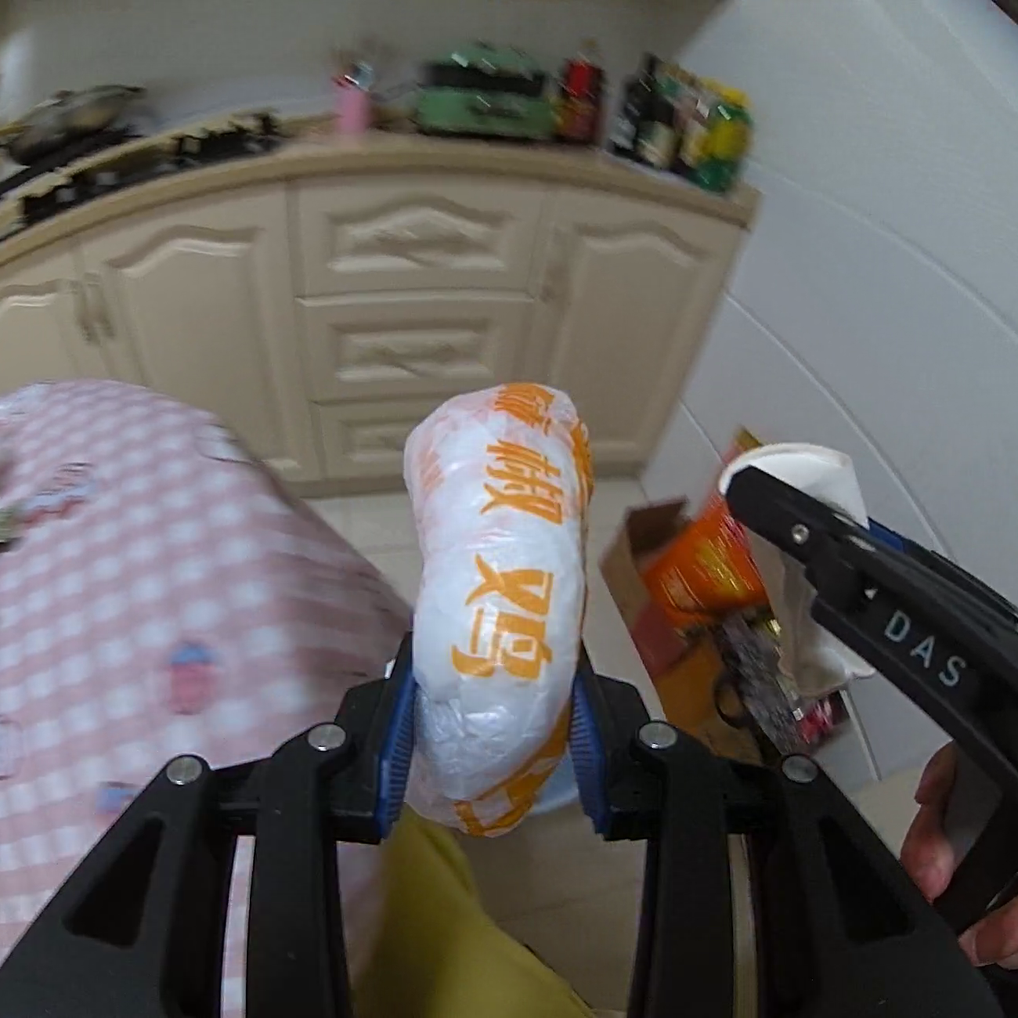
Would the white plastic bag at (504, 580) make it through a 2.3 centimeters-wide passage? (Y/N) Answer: N
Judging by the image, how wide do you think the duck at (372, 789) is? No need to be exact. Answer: I can't tell, because I don't see any duck.
